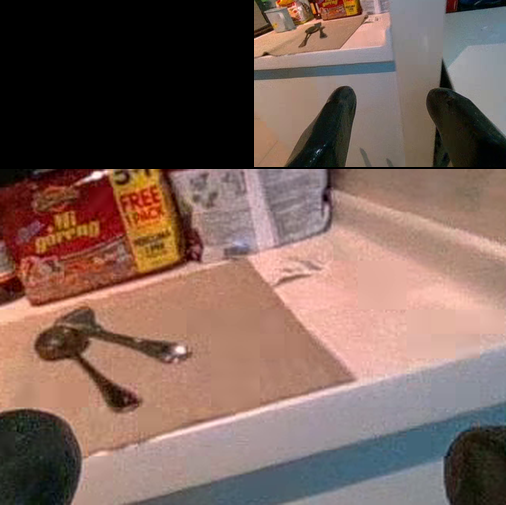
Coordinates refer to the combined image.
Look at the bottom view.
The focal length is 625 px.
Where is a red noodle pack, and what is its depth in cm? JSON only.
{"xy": [80, 221], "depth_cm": 63.7}
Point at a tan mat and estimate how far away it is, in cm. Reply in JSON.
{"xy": [234, 353], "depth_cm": 41.8}
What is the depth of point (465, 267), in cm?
41.4
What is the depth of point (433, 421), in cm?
35.3
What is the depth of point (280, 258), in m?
0.600
